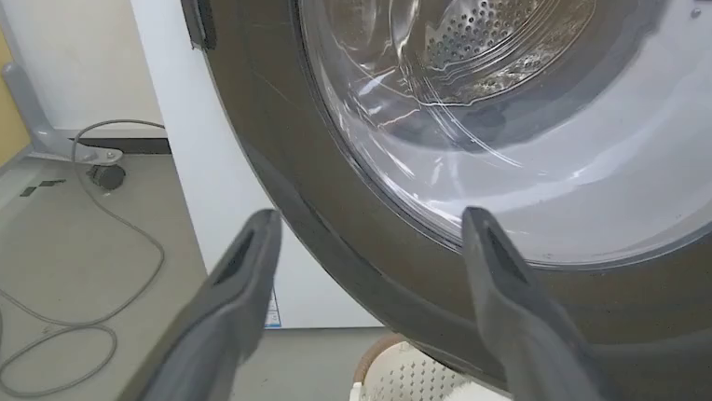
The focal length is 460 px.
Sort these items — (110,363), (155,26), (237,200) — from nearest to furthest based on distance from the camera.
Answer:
(155,26) → (237,200) → (110,363)

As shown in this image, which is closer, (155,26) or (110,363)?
(155,26)

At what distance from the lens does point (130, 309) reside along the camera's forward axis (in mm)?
729

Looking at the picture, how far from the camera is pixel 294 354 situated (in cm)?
64.8

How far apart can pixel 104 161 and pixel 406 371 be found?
0.801 metres

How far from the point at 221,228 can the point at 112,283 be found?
1.183ft

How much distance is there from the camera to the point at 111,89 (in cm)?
99.9

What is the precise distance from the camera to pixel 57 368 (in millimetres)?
648

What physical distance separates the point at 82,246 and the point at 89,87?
0.365 meters

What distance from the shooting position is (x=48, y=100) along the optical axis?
1012 millimetres

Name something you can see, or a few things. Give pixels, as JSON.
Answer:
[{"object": "grey cable", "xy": [66, 337]}]

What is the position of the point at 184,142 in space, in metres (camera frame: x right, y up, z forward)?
(-0.174, 0.058, 0.466)

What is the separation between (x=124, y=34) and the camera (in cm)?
92.9

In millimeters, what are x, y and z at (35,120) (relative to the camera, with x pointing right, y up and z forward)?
(-673, 167, 969)

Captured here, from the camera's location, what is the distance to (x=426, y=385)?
0.527m

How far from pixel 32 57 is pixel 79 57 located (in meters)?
0.099

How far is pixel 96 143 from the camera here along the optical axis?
1.059 metres

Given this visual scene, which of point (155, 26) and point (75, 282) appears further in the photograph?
point (75, 282)
